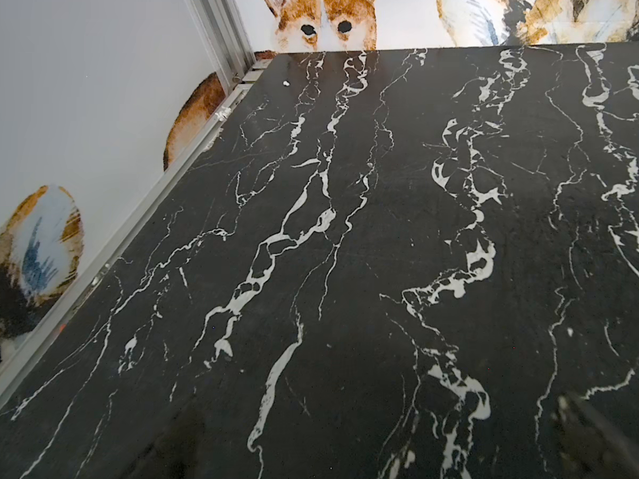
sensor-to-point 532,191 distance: 21cm.
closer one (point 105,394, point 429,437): Point 429,437.
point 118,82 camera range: 34cm.
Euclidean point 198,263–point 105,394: 8cm.
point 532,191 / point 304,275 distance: 16cm.
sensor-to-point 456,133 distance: 27cm.
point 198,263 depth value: 25cm.
